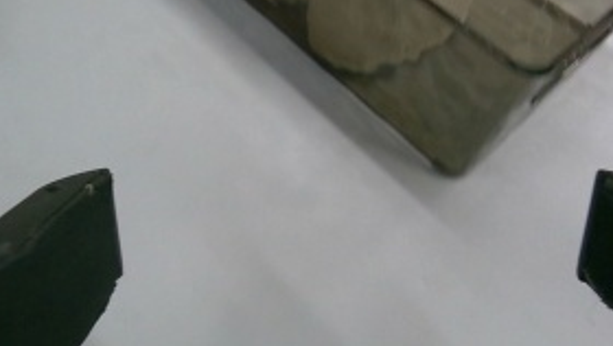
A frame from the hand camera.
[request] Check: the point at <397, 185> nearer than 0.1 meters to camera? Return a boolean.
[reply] False
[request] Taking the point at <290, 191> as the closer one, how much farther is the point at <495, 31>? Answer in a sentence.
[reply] The additional distance from the camera to the point at <495, 31>, beyond the point at <290, 191>, is 0.058 meters.
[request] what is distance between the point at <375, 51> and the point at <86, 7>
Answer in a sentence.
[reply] The 3D distance between the point at <375, 51> and the point at <86, 7> comes to 0.163 meters.
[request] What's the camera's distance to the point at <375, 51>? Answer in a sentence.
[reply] Measured from the camera, the point at <375, 51> is 0.204 meters away.
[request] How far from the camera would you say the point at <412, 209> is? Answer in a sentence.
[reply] The distance between the lens and the point at <412, 209> is 0.212 meters.
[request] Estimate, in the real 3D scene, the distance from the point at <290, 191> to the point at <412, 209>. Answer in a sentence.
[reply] Measured in 3D, the distance from the point at <290, 191> to the point at <412, 209> is 0.055 meters.
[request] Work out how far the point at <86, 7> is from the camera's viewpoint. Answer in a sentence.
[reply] The depth of the point at <86, 7> is 0.256 meters.
